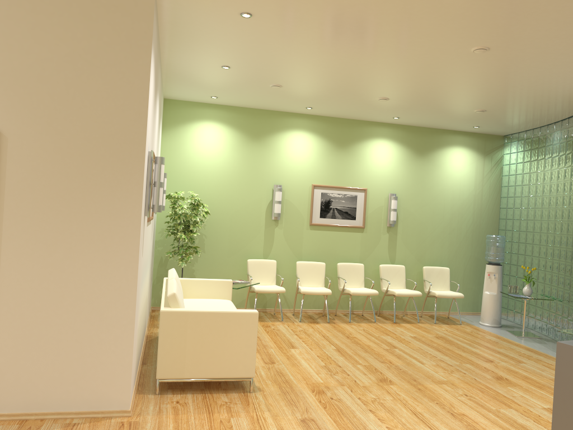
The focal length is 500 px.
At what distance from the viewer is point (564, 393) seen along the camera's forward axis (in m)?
2.49

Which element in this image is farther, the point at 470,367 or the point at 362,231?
the point at 362,231

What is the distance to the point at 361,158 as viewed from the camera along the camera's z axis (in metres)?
8.61

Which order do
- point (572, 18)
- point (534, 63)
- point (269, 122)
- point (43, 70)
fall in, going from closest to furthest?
point (43, 70) → point (572, 18) → point (534, 63) → point (269, 122)

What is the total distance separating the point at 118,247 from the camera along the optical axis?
382 cm

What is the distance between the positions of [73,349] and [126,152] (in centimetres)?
155

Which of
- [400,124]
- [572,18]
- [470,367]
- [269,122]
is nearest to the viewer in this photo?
[572,18]

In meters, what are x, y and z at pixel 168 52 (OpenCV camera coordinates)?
(-1.32, -1.80, 5.52)

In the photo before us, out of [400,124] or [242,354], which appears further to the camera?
[400,124]

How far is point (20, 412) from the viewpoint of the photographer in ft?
12.1

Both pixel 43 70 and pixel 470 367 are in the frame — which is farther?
pixel 470 367

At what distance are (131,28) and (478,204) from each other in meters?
7.23

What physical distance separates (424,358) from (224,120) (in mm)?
4703

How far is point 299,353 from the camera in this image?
5898 mm

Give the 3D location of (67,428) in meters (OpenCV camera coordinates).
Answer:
(-1.58, 1.54, 3.58)

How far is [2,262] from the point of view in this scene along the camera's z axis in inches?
143

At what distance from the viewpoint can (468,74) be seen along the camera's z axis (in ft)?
18.5

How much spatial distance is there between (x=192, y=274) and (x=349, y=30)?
4.83 m

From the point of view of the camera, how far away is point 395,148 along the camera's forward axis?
8753mm

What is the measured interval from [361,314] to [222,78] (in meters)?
4.56

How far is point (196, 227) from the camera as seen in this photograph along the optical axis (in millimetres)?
7326

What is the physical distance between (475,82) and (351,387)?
3.79m

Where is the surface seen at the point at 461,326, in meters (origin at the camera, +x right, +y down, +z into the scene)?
(2.83, 1.81, 8.04)
